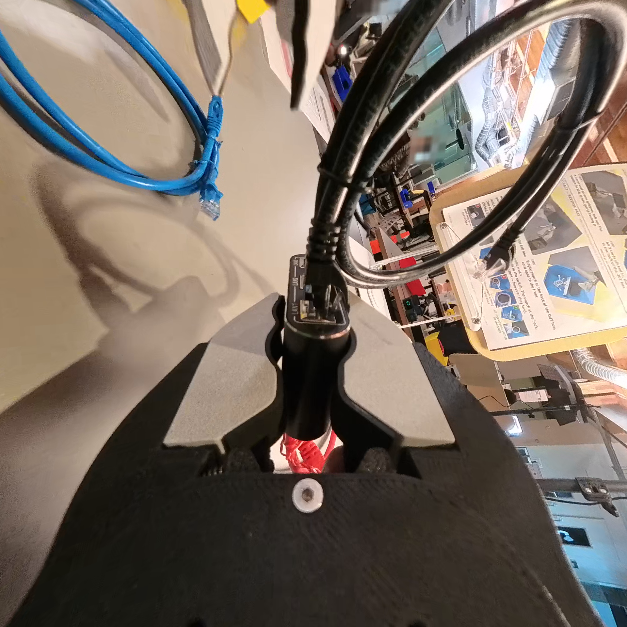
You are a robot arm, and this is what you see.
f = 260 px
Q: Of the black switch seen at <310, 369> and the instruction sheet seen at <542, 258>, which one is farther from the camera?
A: the instruction sheet
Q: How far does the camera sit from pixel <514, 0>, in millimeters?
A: 4194 mm
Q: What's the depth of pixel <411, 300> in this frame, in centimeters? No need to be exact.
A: 168 cm
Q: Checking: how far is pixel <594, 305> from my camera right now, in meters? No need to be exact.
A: 0.42 m
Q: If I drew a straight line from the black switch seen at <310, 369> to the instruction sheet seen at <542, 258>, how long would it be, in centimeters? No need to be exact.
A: 55 cm
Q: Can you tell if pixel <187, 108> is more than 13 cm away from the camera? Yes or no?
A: yes
